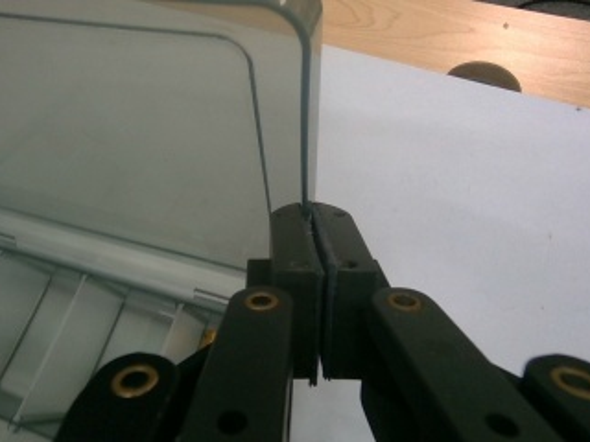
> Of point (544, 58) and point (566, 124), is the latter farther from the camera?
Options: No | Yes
No
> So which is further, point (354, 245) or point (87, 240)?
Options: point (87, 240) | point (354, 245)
point (87, 240)
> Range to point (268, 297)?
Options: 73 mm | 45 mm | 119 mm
73 mm
